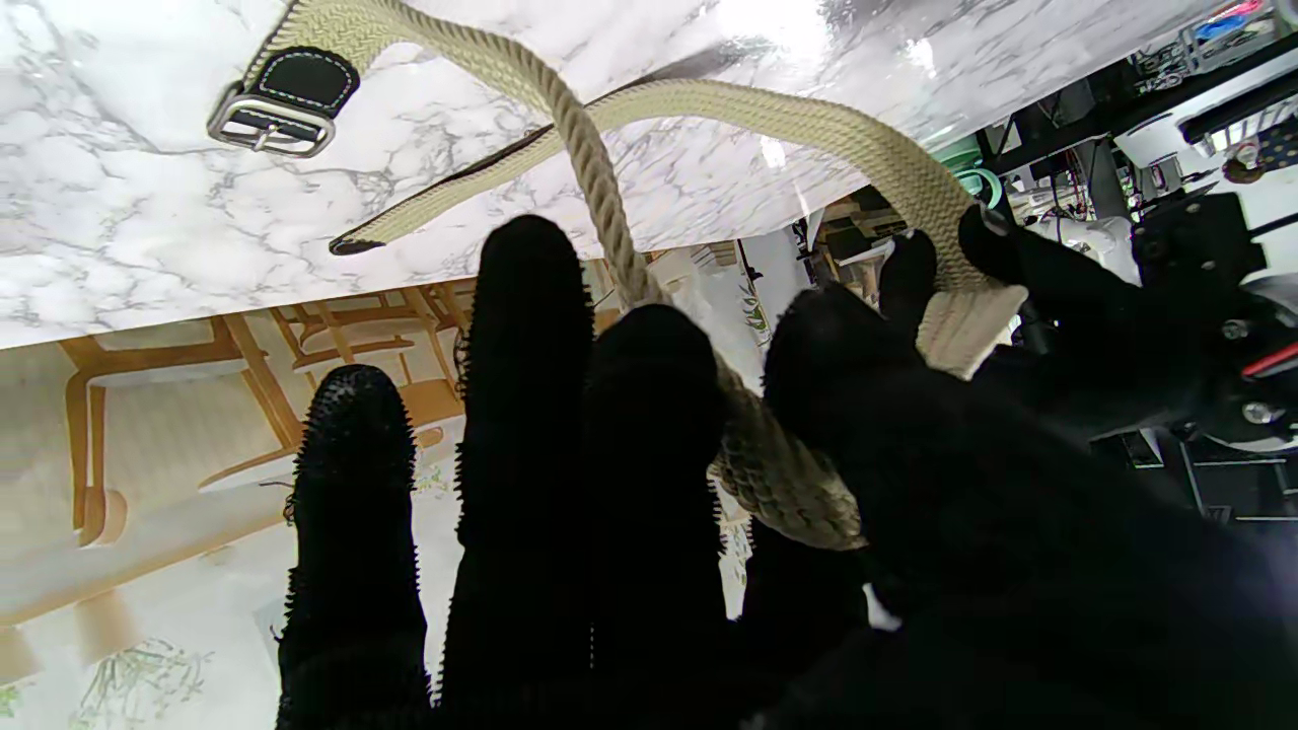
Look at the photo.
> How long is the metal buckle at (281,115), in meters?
close to 0.051 meters
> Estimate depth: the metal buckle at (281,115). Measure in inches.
9.4 inches or so.
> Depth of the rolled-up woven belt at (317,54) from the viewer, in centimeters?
I'd say 21.2 centimeters.
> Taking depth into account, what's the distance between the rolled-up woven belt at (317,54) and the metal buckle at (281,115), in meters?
My estimate is 0.042 meters.
